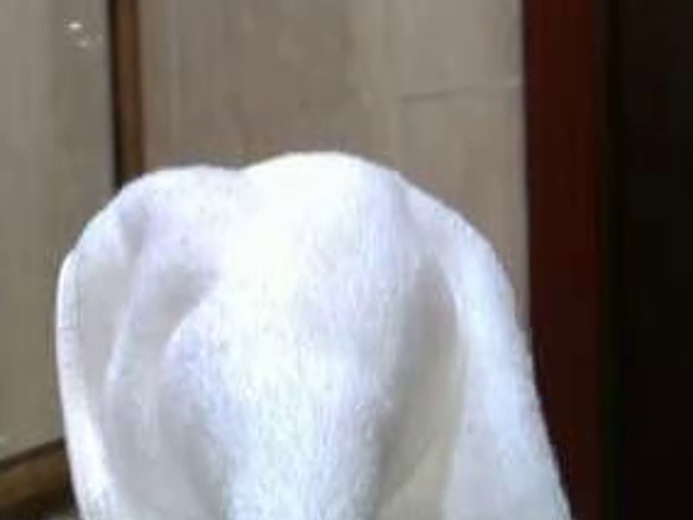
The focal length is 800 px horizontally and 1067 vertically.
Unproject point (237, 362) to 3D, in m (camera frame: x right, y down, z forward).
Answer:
(-0.030, 0.021, 0.213)

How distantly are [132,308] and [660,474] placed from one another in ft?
2.248

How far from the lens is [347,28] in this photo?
0.834 metres

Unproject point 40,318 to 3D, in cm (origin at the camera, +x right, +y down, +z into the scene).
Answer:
(-38.5, 5.5, 95.2)

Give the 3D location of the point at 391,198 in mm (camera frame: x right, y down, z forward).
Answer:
(12, -14, 243)

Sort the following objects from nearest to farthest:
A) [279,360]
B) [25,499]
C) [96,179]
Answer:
1. [279,360]
2. [25,499]
3. [96,179]

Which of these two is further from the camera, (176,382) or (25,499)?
(25,499)

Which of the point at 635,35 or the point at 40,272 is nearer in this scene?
the point at 635,35

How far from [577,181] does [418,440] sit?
0.534 meters

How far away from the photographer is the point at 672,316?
801mm

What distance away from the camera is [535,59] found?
2.409ft

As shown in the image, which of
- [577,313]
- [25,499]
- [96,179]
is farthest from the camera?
[96,179]

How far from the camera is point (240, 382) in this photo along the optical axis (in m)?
0.209

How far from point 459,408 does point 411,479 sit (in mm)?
25

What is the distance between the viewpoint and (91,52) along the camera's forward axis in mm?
922

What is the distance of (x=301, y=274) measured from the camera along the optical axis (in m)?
0.226

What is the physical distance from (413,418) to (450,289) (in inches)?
1.54

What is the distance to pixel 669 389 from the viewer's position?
2.640 feet

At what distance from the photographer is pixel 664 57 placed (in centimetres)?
79.8

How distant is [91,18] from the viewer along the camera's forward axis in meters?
0.924

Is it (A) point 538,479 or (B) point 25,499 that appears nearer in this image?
(A) point 538,479

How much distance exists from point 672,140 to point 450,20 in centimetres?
22.5

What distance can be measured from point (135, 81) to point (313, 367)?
625 mm
